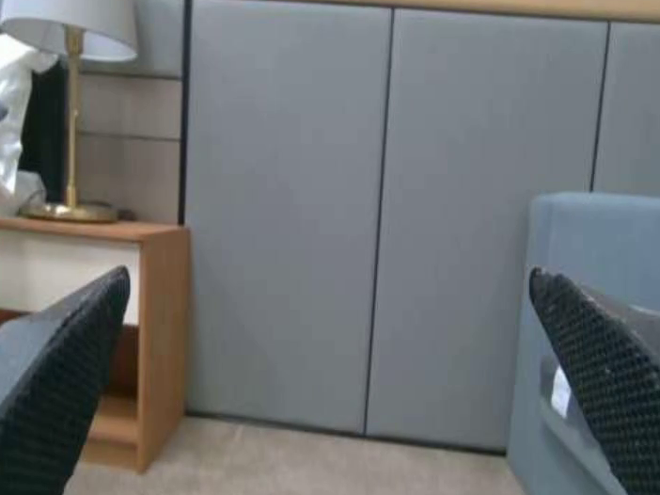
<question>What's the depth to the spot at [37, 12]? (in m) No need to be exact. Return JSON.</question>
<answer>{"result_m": 1.0}</answer>
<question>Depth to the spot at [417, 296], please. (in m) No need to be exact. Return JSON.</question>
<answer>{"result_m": 1.4}</answer>
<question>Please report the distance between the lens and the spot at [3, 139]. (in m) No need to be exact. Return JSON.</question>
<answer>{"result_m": 1.1}</answer>
